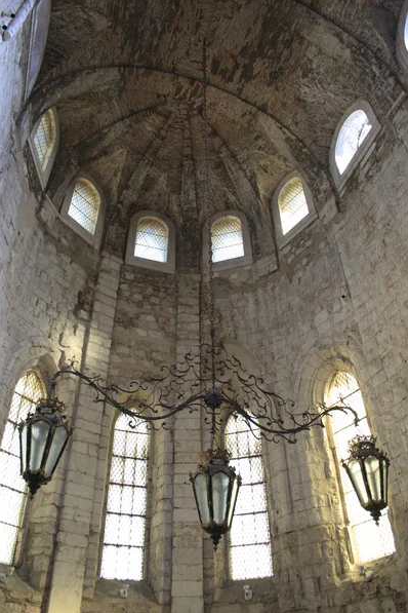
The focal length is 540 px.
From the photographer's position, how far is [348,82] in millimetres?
9003

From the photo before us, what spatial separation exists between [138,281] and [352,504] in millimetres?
5199

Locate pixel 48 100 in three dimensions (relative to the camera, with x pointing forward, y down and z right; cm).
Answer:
(816, -312, -235)

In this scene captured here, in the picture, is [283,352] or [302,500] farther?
[283,352]

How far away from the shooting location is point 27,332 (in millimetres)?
7644

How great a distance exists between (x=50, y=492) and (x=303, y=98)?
7.74m

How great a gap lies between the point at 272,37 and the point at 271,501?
7629 millimetres

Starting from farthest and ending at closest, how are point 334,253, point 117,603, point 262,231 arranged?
1. point 262,231
2. point 334,253
3. point 117,603

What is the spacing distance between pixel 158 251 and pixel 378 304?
189 inches

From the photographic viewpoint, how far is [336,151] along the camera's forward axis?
9424mm

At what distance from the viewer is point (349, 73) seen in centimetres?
889

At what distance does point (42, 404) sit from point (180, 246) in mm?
7030

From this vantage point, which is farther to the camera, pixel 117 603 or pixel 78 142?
pixel 78 142

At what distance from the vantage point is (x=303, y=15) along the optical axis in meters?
8.93

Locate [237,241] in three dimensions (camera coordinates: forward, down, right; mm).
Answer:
(10743, -1287, 664)

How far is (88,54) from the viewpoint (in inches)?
340

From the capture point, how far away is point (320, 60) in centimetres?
919

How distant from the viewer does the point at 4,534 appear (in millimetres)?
6743

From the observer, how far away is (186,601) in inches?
272

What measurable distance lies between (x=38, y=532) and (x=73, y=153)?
635 centimetres

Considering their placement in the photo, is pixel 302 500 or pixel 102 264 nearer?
pixel 302 500

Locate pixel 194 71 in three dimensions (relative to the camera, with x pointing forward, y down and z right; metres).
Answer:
(10.03, -4.36, -0.18)

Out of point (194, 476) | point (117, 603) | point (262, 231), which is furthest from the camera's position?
point (262, 231)
